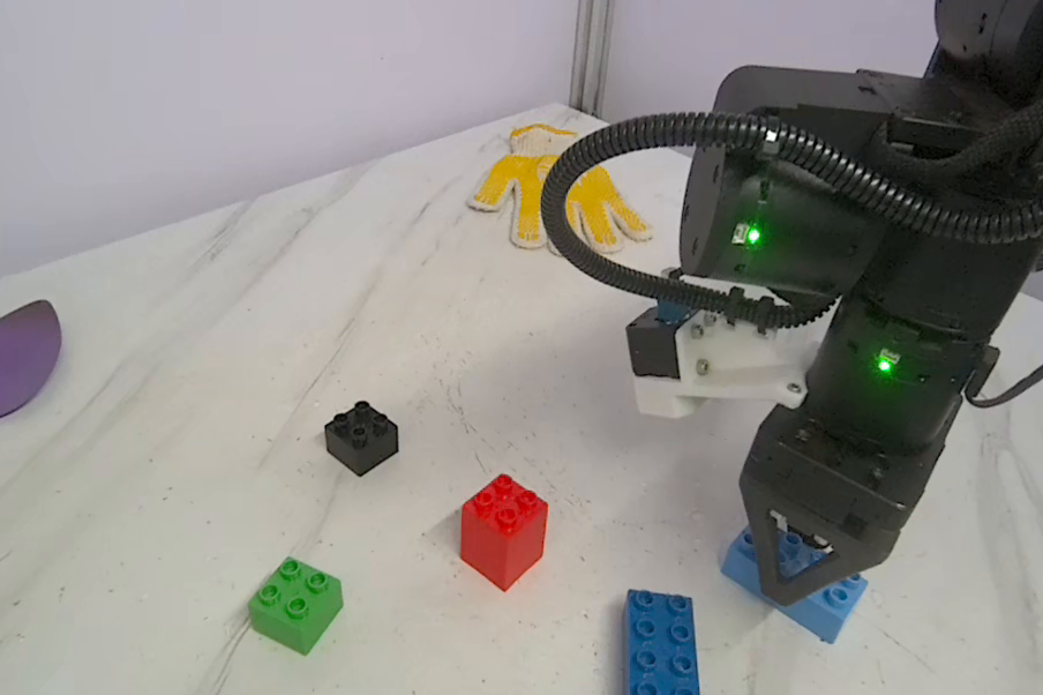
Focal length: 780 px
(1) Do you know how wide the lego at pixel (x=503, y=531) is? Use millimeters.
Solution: 53 mm
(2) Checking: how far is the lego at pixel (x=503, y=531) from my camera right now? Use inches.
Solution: 15.3 in
